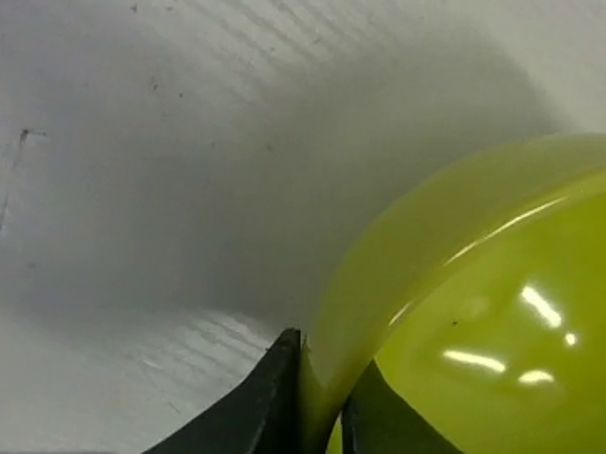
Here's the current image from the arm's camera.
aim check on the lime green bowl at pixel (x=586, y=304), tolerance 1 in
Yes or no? no
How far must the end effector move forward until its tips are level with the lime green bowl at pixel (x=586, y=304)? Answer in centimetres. Around 1.5 cm to go.
